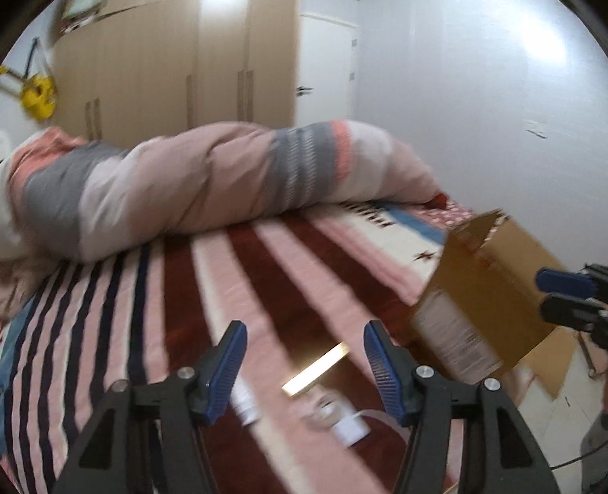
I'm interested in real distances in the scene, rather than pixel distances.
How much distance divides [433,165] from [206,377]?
2.414 m

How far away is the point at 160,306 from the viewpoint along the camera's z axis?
0.349 meters

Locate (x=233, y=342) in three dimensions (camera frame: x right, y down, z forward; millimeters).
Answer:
(-31, 41, 96)

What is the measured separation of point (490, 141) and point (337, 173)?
5.703 ft

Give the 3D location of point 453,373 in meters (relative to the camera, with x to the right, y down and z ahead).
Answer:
(0.194, 0.161, 0.239)

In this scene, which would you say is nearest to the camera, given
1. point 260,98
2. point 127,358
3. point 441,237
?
point 127,358

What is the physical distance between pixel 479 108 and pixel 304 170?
1877 millimetres

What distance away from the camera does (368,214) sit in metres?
0.634

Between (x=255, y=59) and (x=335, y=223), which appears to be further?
(x=255, y=59)

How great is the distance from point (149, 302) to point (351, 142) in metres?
0.552

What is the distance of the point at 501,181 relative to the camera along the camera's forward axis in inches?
54.59

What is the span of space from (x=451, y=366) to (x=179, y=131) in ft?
6.805

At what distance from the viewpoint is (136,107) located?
129.3 cm

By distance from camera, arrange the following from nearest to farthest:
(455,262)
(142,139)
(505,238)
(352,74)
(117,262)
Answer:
(455,262) < (505,238) < (117,262) < (142,139) < (352,74)

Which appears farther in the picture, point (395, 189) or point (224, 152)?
point (395, 189)

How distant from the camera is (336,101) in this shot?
2581 mm

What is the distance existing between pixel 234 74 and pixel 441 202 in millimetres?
1793

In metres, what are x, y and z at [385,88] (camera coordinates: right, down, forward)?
(0.883, -1.750, 2.142)

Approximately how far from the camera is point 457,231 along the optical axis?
0.204 meters

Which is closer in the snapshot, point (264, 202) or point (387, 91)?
point (264, 202)

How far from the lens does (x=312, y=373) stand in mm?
254

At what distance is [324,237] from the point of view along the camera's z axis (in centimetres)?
52.8

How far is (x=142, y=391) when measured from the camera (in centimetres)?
6.0
